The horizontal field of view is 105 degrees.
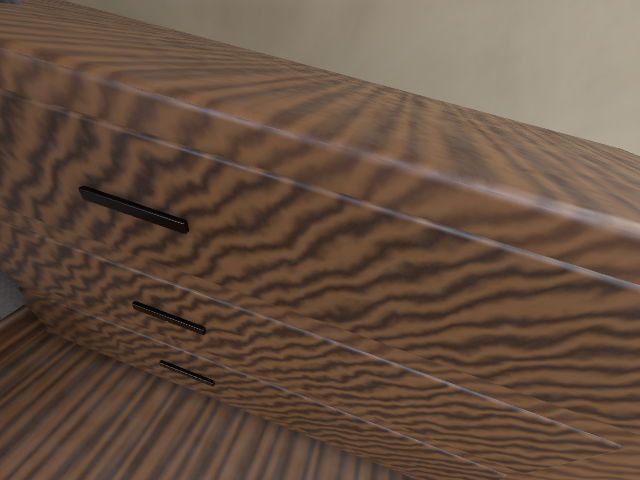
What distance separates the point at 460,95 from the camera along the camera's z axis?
856 millimetres

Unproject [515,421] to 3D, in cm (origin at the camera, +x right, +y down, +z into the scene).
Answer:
(31.6, 29.3, 39.8)

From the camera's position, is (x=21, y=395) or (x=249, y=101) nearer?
(x=249, y=101)

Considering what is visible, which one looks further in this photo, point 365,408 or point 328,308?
point 365,408

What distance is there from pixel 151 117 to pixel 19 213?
1.279 ft

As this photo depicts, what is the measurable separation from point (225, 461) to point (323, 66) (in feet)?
4.24

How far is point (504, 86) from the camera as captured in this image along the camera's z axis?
2.668ft

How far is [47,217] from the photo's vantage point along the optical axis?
0.41 metres

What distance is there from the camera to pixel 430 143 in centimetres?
27.8

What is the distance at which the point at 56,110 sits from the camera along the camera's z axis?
0.917ft

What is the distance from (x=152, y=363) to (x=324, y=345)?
58.6 centimetres

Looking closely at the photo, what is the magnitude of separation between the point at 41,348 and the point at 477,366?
119.5 cm

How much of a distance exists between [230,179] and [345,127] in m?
0.14

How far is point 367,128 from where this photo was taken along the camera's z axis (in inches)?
10.76

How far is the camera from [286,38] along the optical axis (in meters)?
0.89

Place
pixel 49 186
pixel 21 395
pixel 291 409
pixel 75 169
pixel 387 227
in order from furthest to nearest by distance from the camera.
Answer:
pixel 21 395, pixel 291 409, pixel 49 186, pixel 75 169, pixel 387 227

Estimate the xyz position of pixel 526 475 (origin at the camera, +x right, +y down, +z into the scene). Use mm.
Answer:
(427, 487, 509)

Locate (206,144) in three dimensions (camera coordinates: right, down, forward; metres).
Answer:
(-0.120, -0.101, 0.260)

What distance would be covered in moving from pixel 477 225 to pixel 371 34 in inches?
35.27

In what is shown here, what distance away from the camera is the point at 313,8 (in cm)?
82.4

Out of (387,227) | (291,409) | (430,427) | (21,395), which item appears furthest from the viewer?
(21,395)

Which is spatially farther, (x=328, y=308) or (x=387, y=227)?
(x=328, y=308)

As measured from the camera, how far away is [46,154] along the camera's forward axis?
12.75 inches
